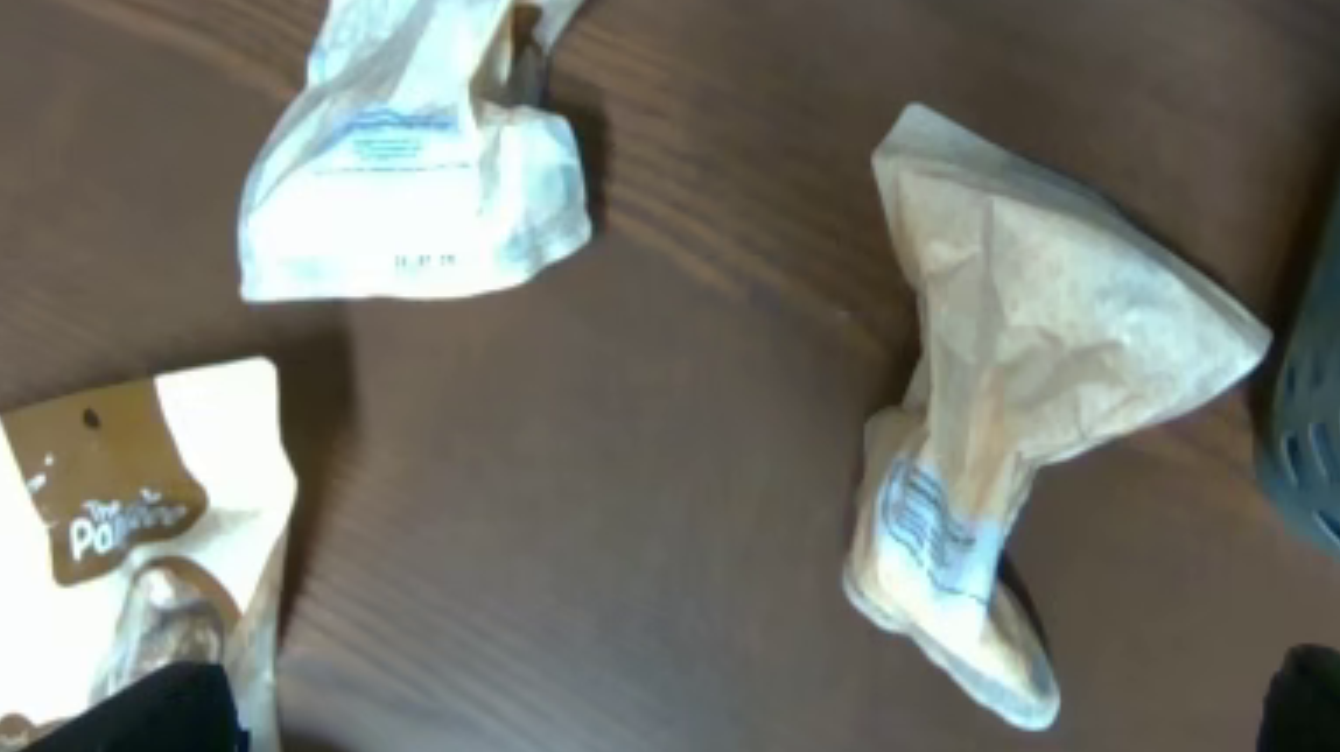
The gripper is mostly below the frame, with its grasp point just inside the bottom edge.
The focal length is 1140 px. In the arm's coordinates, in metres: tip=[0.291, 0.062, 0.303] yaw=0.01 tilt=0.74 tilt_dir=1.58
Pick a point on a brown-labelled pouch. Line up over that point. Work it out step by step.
Brown-labelled pouch: at (113, 536)
Where the gripper would land: (665, 673)
Error right in the picture ≈ -0.193 m
Error up in the picture ≈ 0.044 m
Picture right, in the arm's axes = (cos(yaw), sin(yaw)) = (cos(0.01), sin(0.01)) = (1.000, 0.010)
Picture up, in the arm's axes = (-sin(yaw), cos(yaw)) = (-0.010, 1.000)
Move = error right × picture right + error up × picture up = -0.193 × (1.000, 0.010) + 0.044 × (-0.010, 1.000) = (-0.193, 0.042) m
New position = tip + move = (0.291, 0.062) + (-0.193, 0.042) = (0.098, 0.104) m
Length of the move = √((-0.193)² + 0.042²) = 0.198 m
Already lined up (within 0.02 m)? 0.198 ≥ 0.02, so no
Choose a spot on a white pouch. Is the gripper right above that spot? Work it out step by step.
White pouch: at (442, 47)
Where the gripper would land: (665, 673)
Error right in the picture ≈ -0.080 m
Error up in the picture ≈ 0.209 m
Picture right, in the arm's axes = (cos(yaw), sin(yaw)) = (cos(0.01), sin(0.01)) = (1.000, 0.010)
Picture up, in the arm's axes = (-sin(yaw), cos(yaw)) = (-0.010, 1.000)
Move = error right × picture right + error up × picture up = -0.080 × (1.000, 0.010) + 0.209 × (-0.010, 1.000) = (-0.082, 0.208) m
New position = tip + move = (0.291, 0.062) + (-0.082, 0.208) = (0.209, 0.270) m
Length of the move = √((-0.082)² + 0.208²) = 0.224 m
Lined up (within 0.02 m)? 0.224 ≥ 0.02, so no
